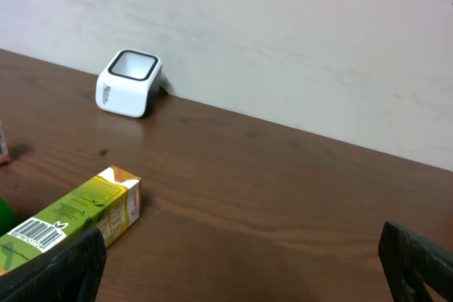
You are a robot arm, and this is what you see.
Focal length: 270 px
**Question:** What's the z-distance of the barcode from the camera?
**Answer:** It's 20 cm away.

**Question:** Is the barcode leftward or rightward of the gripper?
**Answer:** Left!

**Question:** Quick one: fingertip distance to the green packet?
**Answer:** The fingertips are 18 cm from the green packet.

